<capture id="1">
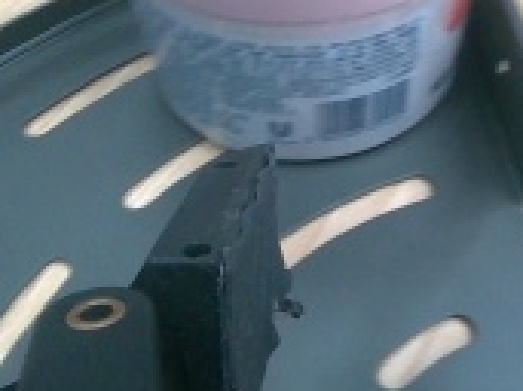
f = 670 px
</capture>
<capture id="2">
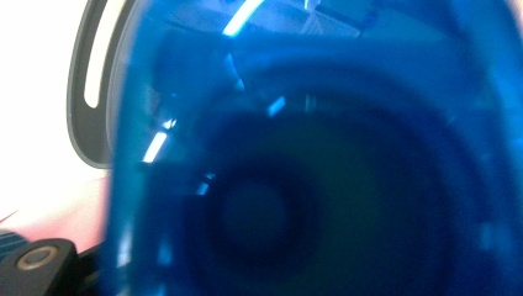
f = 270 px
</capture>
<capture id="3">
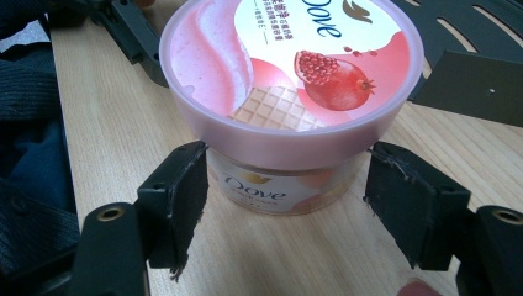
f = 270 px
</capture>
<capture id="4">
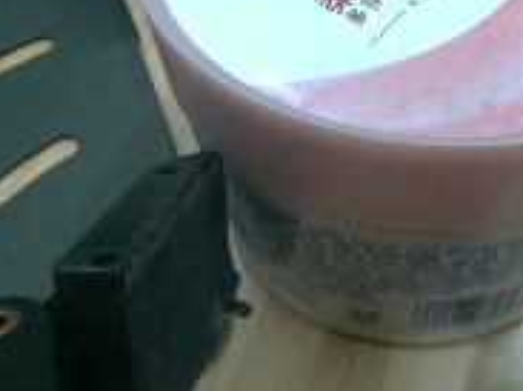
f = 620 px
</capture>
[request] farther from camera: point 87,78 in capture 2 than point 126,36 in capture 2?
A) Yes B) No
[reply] B
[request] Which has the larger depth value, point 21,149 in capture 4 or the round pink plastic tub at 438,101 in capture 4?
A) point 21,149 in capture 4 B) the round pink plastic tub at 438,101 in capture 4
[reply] A
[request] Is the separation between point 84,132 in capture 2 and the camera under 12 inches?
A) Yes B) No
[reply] A
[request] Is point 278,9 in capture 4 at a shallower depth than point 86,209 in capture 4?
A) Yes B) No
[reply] A
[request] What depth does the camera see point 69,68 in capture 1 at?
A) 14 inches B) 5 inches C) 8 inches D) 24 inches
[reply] C
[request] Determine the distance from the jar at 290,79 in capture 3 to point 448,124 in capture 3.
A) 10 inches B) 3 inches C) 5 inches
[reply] C
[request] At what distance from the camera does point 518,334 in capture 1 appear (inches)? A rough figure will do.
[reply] 6 inches
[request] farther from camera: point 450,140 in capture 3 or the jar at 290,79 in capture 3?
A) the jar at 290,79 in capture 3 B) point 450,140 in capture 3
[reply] B
